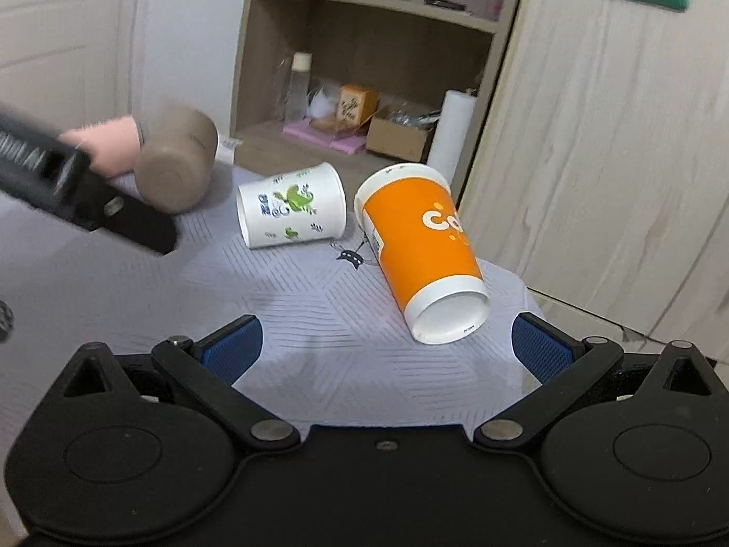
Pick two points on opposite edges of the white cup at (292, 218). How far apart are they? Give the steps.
Real span ≈ 5.6 cm
Opposite edges: (287, 173), (296, 243)
Span in pixels = √((296 - 287)² + (243 - 173)²) = 71 px
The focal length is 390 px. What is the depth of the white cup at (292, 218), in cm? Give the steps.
Depth = focal length × real span / span in pixels = 390 × 5.6 / 71 = 30.8 cm
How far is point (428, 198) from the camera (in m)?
0.29
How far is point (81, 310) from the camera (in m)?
0.19
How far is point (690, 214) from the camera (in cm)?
43.0
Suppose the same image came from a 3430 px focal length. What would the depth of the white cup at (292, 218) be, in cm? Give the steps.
Depth = focal length × real span / span in pixels = 3430 × 5.6 / 71 = 270.5 cm
